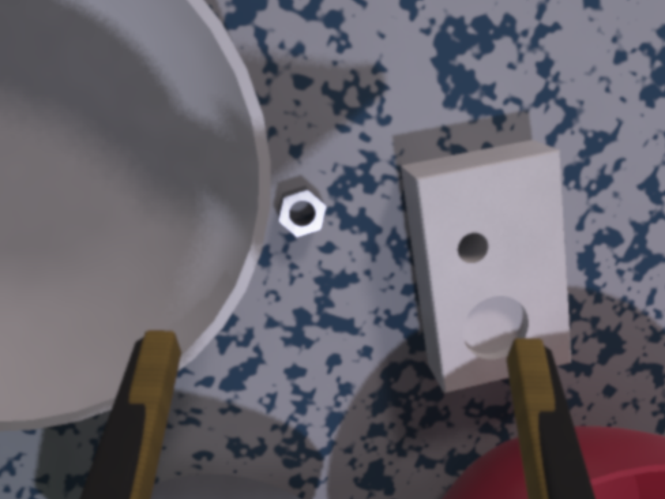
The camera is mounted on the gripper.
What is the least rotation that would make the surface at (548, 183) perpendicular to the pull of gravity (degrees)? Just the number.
0
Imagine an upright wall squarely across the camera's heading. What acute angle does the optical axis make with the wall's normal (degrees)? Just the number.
70
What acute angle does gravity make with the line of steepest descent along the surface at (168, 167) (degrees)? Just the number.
64
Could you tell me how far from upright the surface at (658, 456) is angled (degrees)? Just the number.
6
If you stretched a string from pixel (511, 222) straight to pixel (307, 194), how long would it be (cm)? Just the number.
6.2
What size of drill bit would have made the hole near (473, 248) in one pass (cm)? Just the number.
1.0
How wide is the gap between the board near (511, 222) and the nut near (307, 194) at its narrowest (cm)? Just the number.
2.6
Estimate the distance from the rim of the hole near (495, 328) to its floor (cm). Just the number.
0.4
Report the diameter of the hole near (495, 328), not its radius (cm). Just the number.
2.2
